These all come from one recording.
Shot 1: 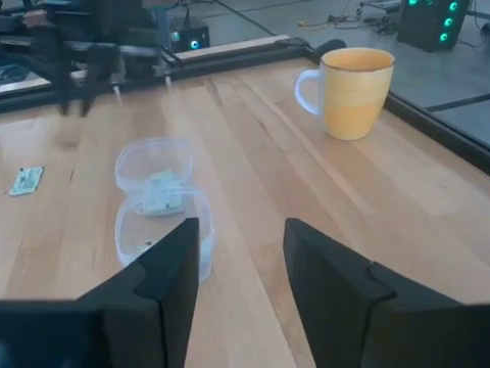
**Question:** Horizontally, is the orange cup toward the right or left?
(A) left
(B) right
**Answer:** (B)

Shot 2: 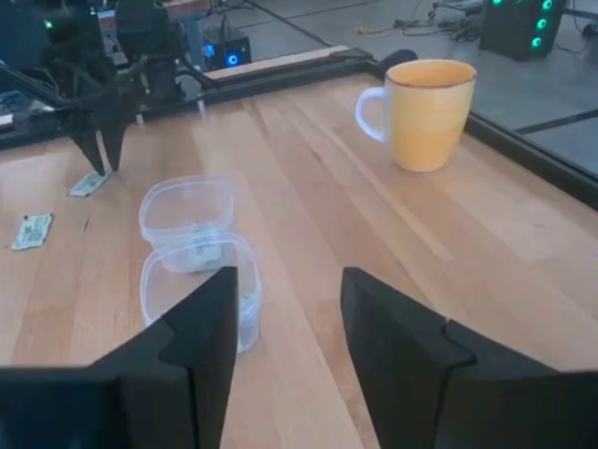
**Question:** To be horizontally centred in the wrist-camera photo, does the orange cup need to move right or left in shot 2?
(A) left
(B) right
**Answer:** (A)

